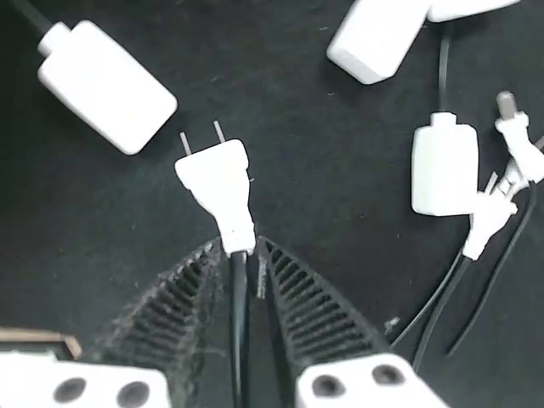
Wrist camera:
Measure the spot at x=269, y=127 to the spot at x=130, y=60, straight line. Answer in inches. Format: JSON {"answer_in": 2.8}
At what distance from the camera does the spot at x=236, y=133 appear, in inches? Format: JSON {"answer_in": 7.5}
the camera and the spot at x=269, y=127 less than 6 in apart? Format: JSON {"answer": false}
